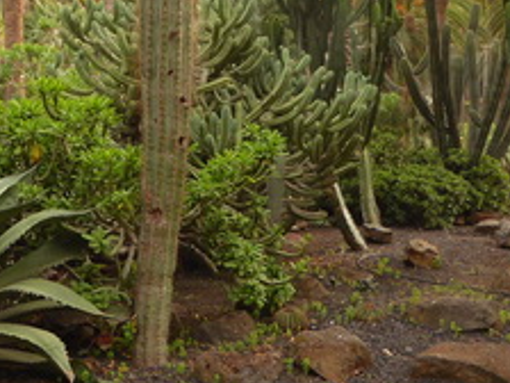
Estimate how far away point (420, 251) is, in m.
7.441
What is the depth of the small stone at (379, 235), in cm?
874.2
